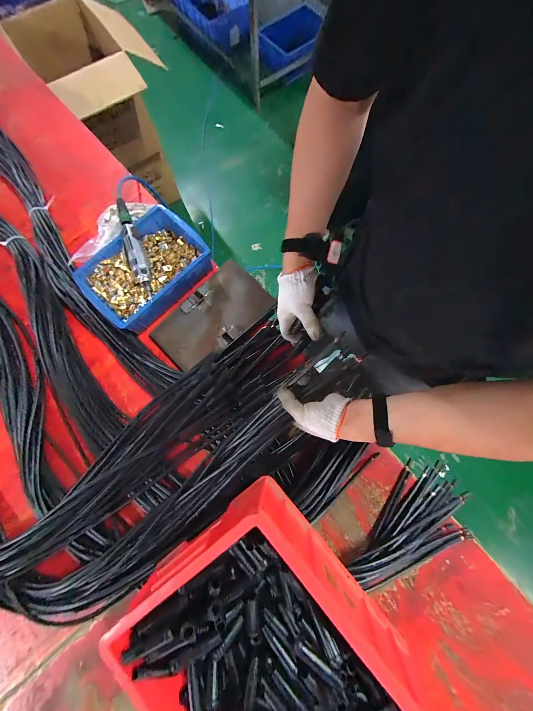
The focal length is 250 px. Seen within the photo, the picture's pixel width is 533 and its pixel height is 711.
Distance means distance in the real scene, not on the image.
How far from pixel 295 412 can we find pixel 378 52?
1.532 ft

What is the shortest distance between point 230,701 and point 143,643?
0.16 meters

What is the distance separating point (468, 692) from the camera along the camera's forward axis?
48.8cm

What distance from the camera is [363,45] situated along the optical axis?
10.56 inches

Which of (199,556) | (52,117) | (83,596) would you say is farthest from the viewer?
(52,117)

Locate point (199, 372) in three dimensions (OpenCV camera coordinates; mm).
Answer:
(-160, 41, 592)

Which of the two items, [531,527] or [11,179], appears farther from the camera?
[531,527]

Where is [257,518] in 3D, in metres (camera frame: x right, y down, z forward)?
(-0.013, 0.223, 0.342)

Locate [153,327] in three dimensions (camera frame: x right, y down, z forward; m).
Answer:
(-0.300, -0.073, 0.663)

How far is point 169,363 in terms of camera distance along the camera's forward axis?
0.63m

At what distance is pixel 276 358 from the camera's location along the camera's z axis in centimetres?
60.9

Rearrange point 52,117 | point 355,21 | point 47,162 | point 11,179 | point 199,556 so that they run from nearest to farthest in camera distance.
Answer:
point 355,21 < point 199,556 < point 11,179 < point 52,117 < point 47,162

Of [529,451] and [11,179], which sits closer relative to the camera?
[529,451]

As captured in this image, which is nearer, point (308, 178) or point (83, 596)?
point (308, 178)

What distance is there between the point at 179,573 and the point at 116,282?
60.3 centimetres

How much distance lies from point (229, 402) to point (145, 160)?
1.52 m

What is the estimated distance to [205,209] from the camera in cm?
167.7

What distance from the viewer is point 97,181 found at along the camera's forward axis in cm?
91.4

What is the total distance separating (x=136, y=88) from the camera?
1001 millimetres

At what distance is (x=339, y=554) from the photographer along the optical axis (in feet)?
1.79

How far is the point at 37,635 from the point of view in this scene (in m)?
0.51

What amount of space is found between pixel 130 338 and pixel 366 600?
719 mm

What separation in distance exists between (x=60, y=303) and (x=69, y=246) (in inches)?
8.71
